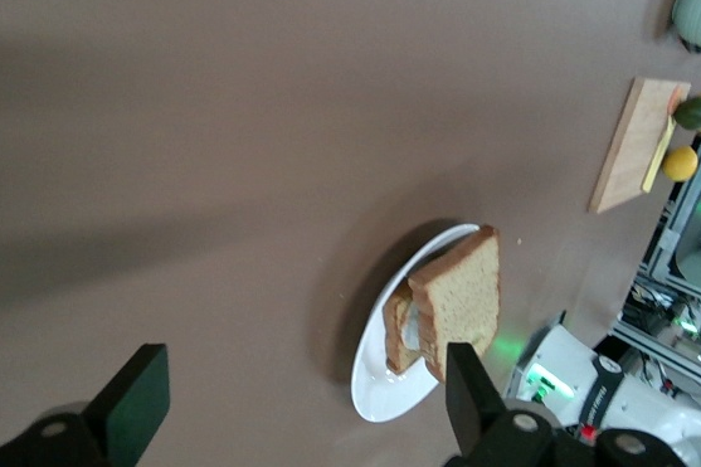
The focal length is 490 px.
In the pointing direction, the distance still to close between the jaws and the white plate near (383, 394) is 13in.
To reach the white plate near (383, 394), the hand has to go right.
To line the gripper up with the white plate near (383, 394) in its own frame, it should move 2in to the right and 8in down.
